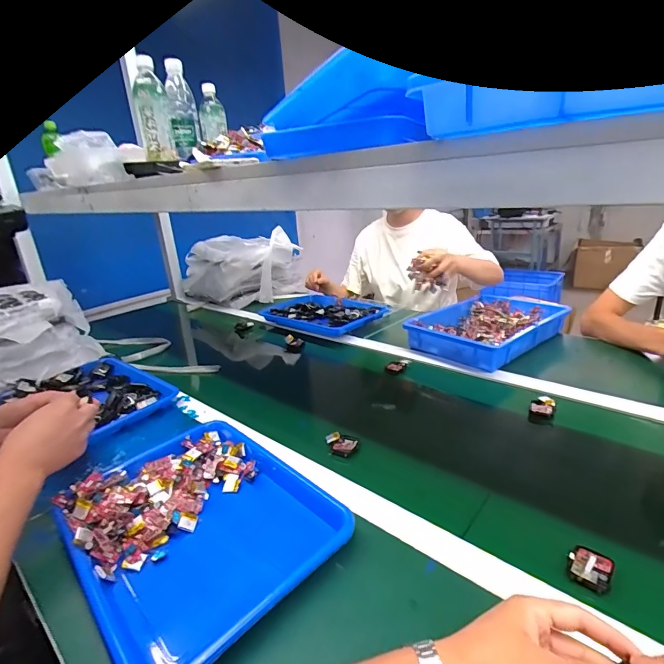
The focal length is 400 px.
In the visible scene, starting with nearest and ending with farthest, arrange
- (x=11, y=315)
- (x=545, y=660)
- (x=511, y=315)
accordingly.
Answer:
(x=545, y=660)
(x=11, y=315)
(x=511, y=315)

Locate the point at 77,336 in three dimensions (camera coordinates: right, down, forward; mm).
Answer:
(-586, 11, 933)

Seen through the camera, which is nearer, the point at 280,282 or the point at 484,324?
the point at 484,324

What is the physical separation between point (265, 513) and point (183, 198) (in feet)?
1.513

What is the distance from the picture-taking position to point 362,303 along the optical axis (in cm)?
124.5

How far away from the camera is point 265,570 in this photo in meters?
0.464

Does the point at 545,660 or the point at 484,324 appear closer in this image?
the point at 545,660

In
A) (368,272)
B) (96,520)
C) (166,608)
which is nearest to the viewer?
(166,608)

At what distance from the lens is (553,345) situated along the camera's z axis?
960 millimetres

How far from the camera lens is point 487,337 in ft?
2.899

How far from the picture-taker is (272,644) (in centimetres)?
36.4

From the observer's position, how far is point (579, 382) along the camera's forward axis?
855mm

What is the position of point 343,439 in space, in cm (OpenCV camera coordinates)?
(1.8, 16.8, 63.1)

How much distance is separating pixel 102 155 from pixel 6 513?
0.725 m

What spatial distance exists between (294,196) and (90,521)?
45.0cm

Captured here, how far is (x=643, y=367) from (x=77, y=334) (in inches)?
48.37

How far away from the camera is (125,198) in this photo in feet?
2.947

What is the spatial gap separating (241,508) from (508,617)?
0.331 meters

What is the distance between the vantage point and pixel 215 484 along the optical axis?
54.2 centimetres

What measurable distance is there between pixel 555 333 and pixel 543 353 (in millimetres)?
55

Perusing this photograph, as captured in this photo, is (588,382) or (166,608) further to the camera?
(588,382)

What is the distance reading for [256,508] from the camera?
52.0 centimetres

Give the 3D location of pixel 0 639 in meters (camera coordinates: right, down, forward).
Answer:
(-0.415, 0.384, 0.506)
